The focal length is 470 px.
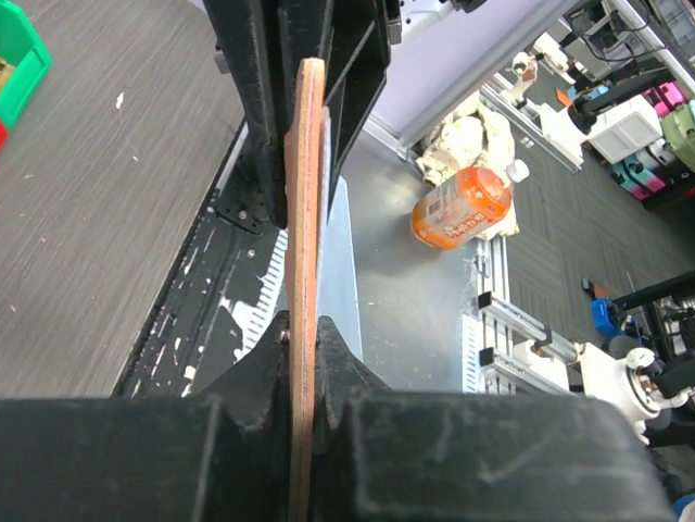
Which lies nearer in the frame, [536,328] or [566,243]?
[536,328]

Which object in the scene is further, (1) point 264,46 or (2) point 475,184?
(2) point 475,184

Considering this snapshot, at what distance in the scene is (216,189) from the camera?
615 millimetres

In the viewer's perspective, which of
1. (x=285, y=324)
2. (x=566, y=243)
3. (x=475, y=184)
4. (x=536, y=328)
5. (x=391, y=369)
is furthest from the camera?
(x=566, y=243)

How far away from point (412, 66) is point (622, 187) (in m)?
4.403

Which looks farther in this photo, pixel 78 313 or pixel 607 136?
pixel 607 136

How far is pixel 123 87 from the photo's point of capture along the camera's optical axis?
1.952 ft

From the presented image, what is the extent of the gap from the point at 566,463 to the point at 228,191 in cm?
61.9

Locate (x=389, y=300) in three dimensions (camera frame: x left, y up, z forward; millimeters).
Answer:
(-62, -60, 725)

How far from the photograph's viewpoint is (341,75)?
160 millimetres

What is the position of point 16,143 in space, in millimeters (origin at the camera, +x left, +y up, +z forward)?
(358, 128, 477)

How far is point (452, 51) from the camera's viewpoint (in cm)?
79.7

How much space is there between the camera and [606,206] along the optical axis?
4041 millimetres

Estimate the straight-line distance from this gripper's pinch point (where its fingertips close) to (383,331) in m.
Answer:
0.550

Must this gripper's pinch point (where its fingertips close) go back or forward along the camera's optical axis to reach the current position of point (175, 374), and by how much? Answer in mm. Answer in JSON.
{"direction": "forward", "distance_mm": 327}

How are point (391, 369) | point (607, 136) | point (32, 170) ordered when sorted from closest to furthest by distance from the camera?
point (32, 170) → point (391, 369) → point (607, 136)

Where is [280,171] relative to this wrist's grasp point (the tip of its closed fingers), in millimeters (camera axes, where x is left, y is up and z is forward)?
(7, 48, 3)

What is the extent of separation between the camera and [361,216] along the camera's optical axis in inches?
30.38

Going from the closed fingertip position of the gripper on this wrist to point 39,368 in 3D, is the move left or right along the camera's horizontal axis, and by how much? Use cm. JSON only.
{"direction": "left", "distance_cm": 26.5}

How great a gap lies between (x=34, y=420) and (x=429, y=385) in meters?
0.701

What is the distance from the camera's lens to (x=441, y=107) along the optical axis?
86.4cm

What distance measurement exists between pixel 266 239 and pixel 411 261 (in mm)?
276

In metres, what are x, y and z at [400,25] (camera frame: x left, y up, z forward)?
(-0.021, 0.095, 0.191)

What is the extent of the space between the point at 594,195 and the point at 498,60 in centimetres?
363.1

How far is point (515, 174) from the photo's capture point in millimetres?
731

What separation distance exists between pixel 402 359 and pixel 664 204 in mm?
4621

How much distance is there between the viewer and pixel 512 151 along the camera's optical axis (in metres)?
0.995
